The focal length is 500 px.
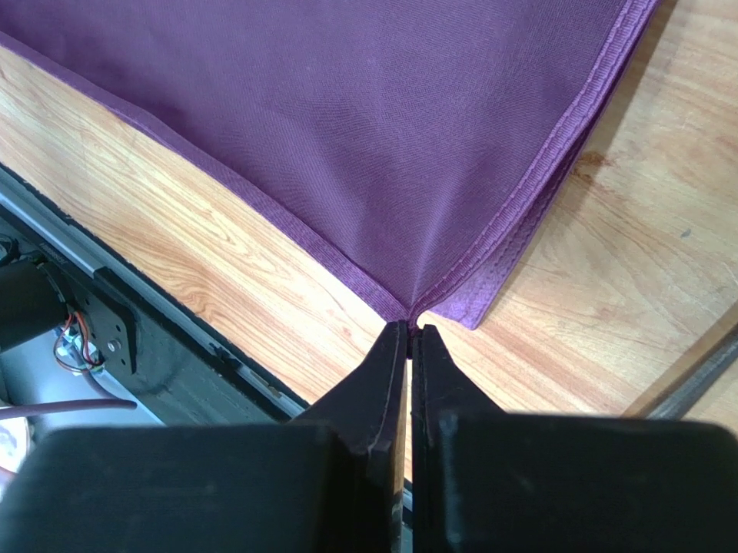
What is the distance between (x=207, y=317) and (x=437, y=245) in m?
0.20

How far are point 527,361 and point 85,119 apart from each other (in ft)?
0.99

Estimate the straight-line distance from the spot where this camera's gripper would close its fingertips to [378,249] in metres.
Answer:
0.07

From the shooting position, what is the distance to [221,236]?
287 mm

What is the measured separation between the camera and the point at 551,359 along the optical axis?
0.618 feet

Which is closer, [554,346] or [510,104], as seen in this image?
[510,104]

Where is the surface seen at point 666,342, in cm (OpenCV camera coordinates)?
(10.0, 2.2, 15.8)

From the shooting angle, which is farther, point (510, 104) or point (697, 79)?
point (510, 104)

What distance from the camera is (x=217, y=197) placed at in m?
0.27

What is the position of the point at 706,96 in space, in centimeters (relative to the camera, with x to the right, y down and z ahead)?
(9.0, -4.8, 12.4)

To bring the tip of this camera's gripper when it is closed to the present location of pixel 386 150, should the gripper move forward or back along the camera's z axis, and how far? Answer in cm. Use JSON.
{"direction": "forward", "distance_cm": 4.5}

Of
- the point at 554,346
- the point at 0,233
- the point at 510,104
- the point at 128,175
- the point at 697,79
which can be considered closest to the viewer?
the point at 697,79

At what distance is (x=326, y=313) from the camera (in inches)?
10.22

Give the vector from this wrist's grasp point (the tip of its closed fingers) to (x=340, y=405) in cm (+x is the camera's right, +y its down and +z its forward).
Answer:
(-1.6, 0.5, -6.4)

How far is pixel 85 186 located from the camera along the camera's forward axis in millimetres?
360

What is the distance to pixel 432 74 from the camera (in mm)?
169

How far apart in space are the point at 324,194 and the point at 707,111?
0.15m

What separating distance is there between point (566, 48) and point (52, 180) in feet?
1.26

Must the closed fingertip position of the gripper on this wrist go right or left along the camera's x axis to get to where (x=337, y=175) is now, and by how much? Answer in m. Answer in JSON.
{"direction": "left", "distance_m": 0.025}

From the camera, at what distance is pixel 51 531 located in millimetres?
32

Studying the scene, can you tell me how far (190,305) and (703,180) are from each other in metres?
0.30

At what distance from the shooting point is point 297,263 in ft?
0.84

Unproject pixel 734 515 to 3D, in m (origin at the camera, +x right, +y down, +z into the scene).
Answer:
(0.022, 0.015, 0.028)

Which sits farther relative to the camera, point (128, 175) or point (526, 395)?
point (128, 175)

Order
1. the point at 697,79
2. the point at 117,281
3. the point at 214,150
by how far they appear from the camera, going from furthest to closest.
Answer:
the point at 117,281 → the point at 214,150 → the point at 697,79

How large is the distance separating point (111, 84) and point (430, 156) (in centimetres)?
19.9

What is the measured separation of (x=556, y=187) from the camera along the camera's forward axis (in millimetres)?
158
